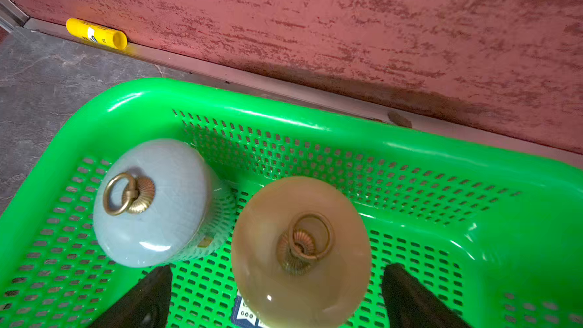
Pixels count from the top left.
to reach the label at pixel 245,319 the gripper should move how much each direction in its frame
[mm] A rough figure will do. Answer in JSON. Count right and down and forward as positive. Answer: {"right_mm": -25, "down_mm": 118, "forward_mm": 49}
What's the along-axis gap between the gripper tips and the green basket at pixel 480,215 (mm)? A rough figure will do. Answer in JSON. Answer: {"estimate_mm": 66}
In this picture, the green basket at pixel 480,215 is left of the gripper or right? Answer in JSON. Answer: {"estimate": "right"}
